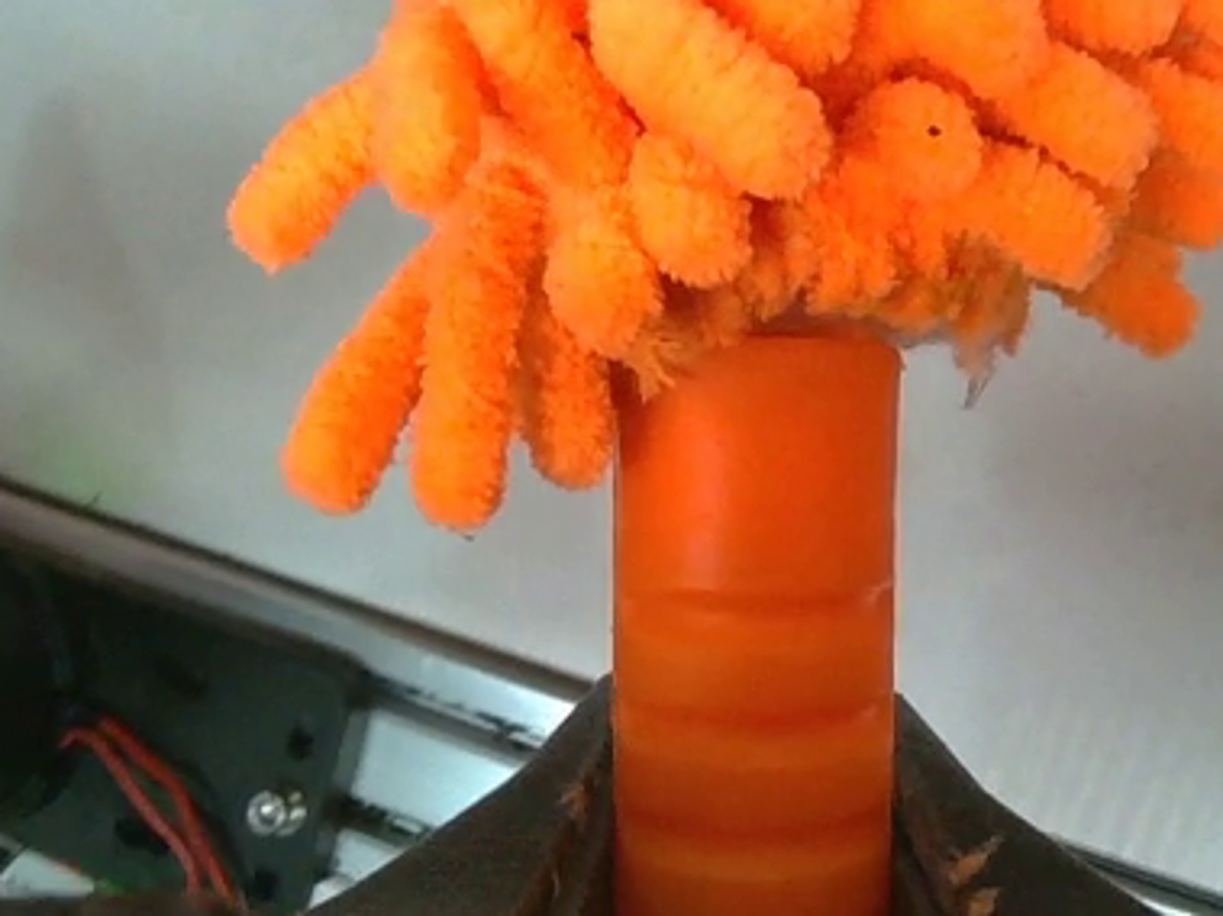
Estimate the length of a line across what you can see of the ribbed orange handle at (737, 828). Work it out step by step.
True span ≈ 2.2 cm
Edge pixels: (621, 827), (889, 831)
Span in the image = sqrt((889 - 621)^2 + (831 - 827)^2) = 268 px
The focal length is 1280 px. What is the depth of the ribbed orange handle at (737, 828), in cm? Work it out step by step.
Distance = focal length * true span / span in the image = 1280 * 2.2 / 268 = 10.5 cm
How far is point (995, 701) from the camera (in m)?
0.26
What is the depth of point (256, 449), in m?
0.31
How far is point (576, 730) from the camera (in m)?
0.12
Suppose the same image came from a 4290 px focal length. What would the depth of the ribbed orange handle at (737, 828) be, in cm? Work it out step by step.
Distance = focal length * true span / span in the image = 4290 * 2.2 / 268 = 35.2 cm
